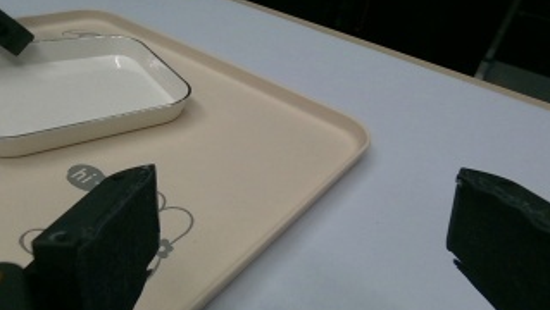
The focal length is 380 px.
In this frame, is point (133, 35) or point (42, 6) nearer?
point (133, 35)

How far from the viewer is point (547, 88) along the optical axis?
49.96 inches

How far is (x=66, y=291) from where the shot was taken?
0.203 feet

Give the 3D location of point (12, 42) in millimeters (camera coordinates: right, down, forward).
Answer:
(-216, -93, 302)

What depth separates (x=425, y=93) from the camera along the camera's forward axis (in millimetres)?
400

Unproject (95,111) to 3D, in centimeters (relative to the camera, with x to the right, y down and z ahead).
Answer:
(-13.9, -3.4, 28.8)

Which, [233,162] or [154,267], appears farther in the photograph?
[233,162]

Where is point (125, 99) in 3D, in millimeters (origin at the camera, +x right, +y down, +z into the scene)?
(-124, -46, 307)

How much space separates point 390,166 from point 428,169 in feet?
0.099

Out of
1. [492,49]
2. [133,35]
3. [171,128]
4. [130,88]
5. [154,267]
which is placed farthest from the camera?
[492,49]

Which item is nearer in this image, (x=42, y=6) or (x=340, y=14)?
(x=42, y=6)

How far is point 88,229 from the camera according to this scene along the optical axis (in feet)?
0.213

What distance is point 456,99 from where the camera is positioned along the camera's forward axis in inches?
15.65

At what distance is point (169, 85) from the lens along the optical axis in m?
0.329

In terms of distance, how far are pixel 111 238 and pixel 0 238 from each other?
0.518 ft

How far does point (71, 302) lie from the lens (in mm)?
62

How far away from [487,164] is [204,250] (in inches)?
9.53

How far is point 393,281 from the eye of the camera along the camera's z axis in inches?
7.97

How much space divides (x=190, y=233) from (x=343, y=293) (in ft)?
0.284

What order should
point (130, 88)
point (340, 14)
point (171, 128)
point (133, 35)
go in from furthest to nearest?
point (340, 14) → point (133, 35) → point (130, 88) → point (171, 128)

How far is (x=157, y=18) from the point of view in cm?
49.0

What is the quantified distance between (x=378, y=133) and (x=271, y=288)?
0.185m

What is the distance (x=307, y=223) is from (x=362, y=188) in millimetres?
56
